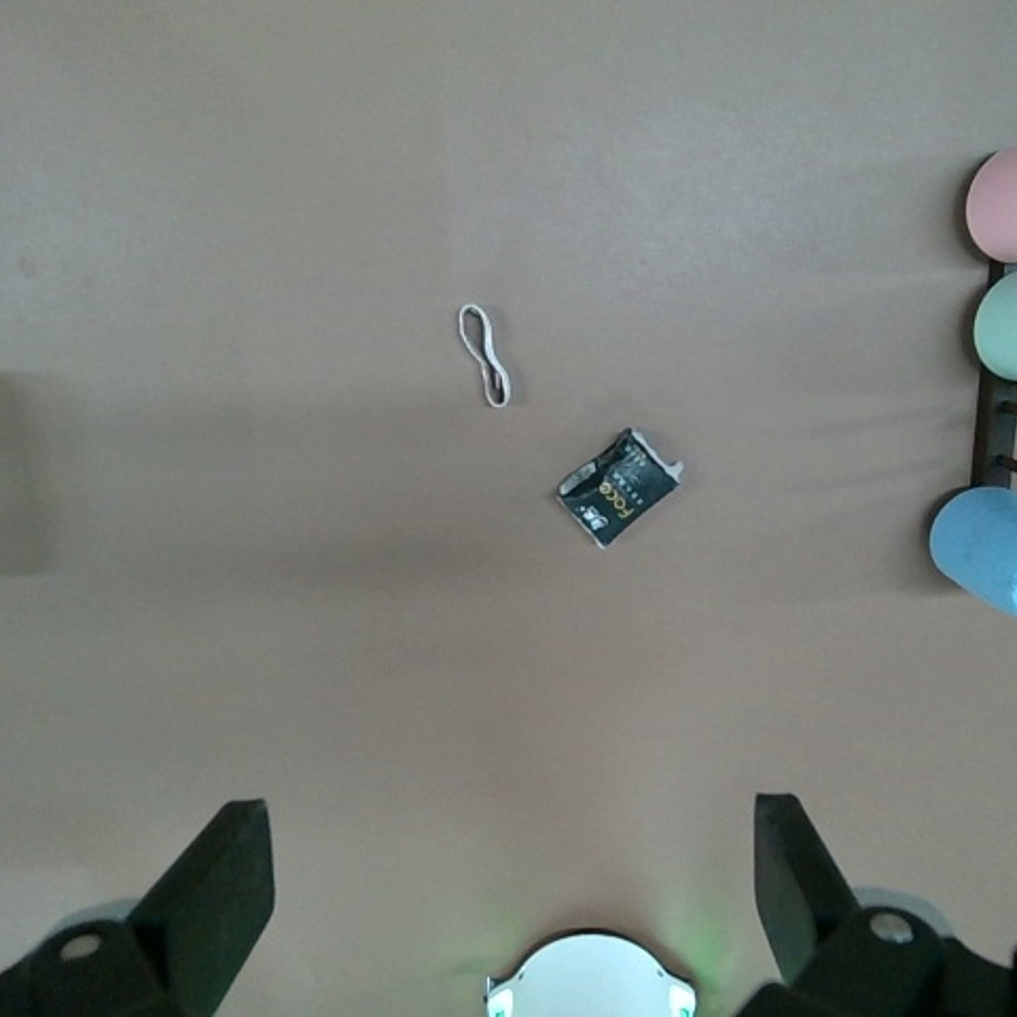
Looking at the picture, what's the actual width of the black printed packet at (613, 488)? approx. 5.4 cm
What's the span of the black printed packet at (613, 488) along its longest direction? approx. 7.7 cm
